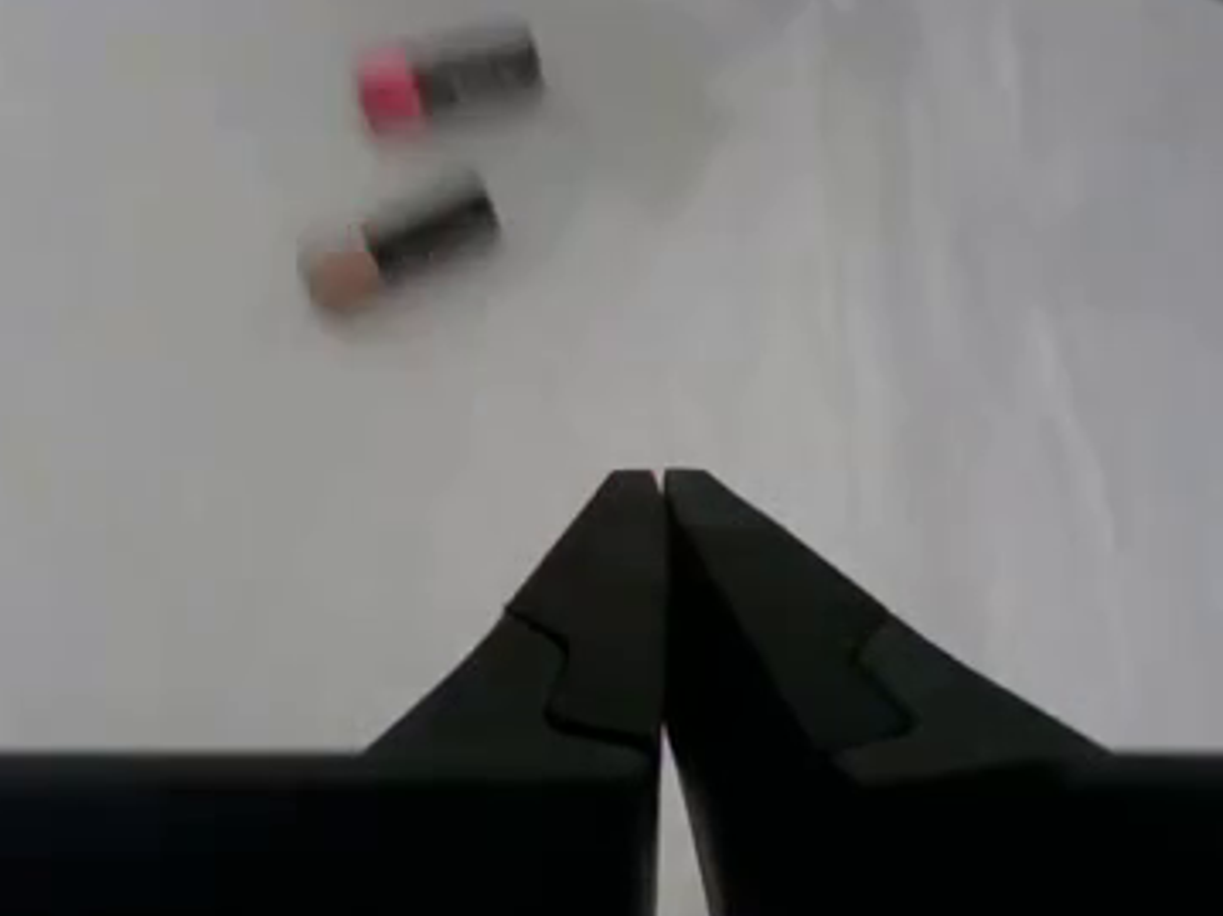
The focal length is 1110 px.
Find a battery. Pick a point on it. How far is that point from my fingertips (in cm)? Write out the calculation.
Where the fingertips would meet: at (651, 523), depth: about 11.0 cm
Battery: at (461, 69), depth: about 29.4 cm
Ahead = object depth - fingertip depth = 29.4 - 11.0 = 18.4 cm
Right of the fingertips: about -3.3 cm
Down from the fingertips: about -8.8 cm
Straight-line distance = sqrt(ahead^2 + right^2 + down^2) = sqrt(18.4^2 + (-3.3)^2 + (-8.8)^2) = 20.7 cm
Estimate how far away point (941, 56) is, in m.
0.31
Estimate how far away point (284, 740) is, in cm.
22.5
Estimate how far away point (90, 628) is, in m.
0.23
